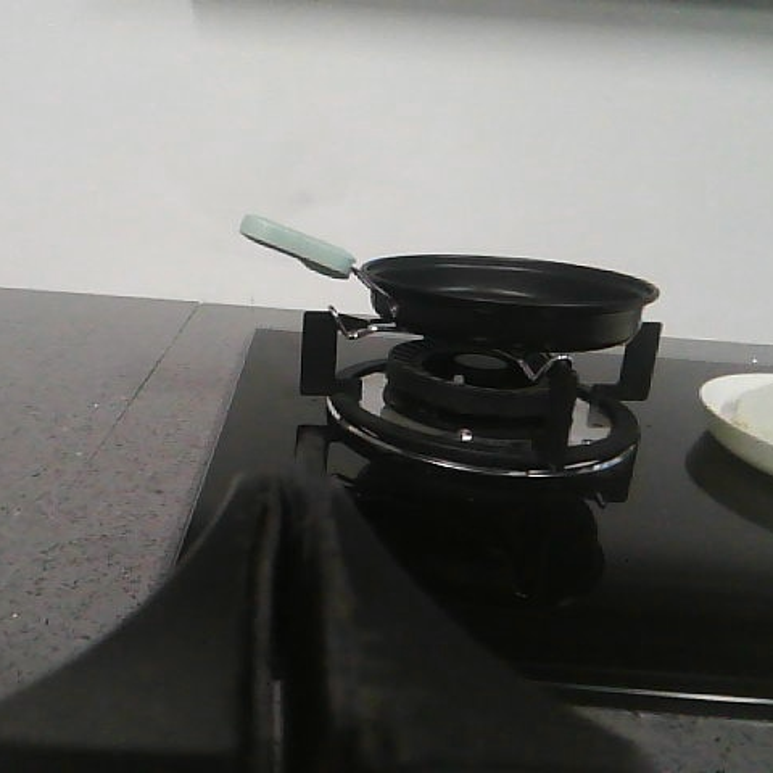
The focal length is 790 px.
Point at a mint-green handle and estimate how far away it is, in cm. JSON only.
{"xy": [297, 245], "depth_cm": 36.7}
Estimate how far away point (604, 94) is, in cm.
68.7
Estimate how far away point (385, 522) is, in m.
0.349
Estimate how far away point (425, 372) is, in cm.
44.3
